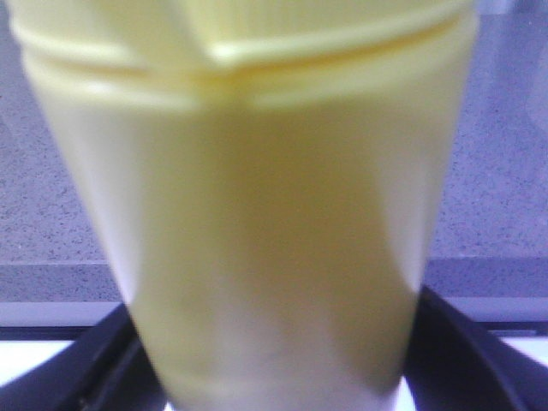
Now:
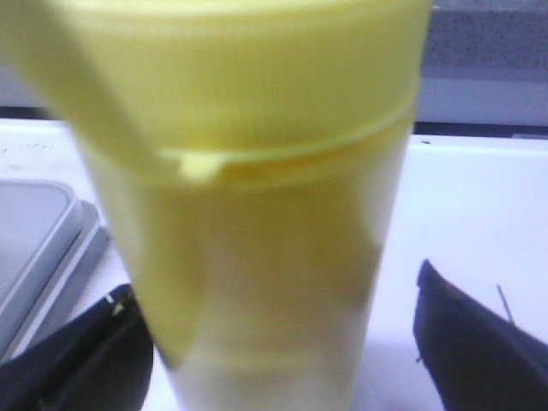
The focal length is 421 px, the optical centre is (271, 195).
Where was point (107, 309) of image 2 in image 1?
on the gripper
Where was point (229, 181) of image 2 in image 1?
moved
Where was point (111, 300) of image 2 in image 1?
on the gripper
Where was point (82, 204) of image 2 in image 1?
out of view
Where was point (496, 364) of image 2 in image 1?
on the gripper
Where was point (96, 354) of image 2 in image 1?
on the gripper
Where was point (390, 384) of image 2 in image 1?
out of view
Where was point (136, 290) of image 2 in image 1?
on the gripper
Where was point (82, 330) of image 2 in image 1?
on the gripper
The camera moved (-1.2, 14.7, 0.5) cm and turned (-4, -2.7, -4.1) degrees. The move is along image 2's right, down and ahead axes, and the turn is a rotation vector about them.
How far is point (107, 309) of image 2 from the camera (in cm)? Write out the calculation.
Match in image 1: it moves with the camera, so can't triangulate
Depth ≈ 9.6 cm
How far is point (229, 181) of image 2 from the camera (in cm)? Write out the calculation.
Match in image 1: it moved, so can't triangulate
Depth ≈ 11.2 cm
